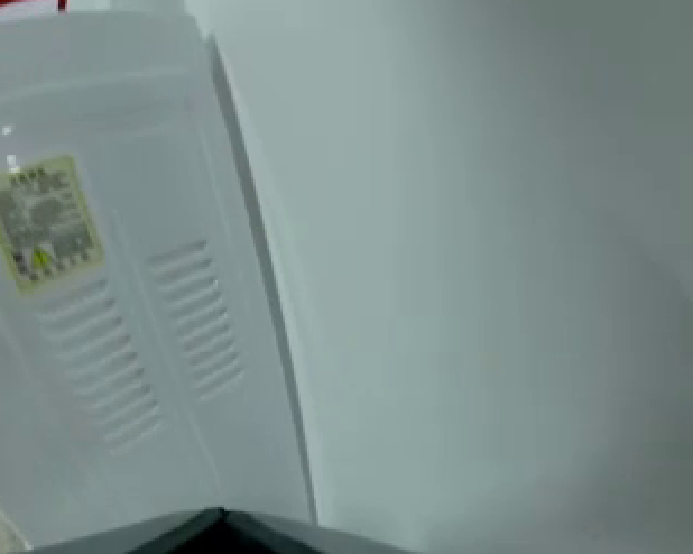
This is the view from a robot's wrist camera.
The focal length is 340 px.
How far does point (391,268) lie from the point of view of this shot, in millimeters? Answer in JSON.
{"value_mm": 209}

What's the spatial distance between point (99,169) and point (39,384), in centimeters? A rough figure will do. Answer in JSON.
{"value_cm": 14}

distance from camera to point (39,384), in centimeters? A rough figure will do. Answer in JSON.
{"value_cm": 14}

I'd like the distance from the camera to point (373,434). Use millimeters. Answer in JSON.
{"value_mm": 266}

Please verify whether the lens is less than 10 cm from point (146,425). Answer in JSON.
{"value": false}

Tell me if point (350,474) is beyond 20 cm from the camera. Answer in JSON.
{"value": true}

